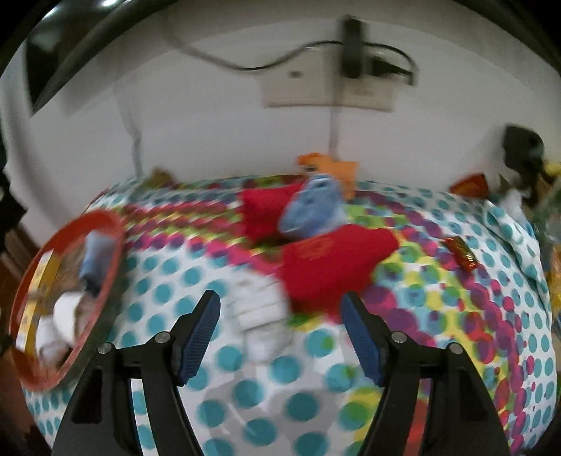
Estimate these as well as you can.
please estimate depth for point column 330, row 298
No need to be exact. Tell me briefly.
14 cm, roughly.
please estimate depth for point column 424, row 205
No need to be exact. Tell me briefly.
25 cm, roughly.
please estimate depth for point column 130, row 168
No need to be exact. Tell me briefly.
36 cm, roughly.
please estimate depth for point column 367, row 106
No need to be exact. Tell me briefly.
22 cm, roughly.
please estimate depth for point column 370, row 160
No need to be exact. Tell me briefly.
28 cm, roughly.
please estimate depth for point column 111, row 275
No need to be exact. Tell me briefly.
17 cm, roughly.
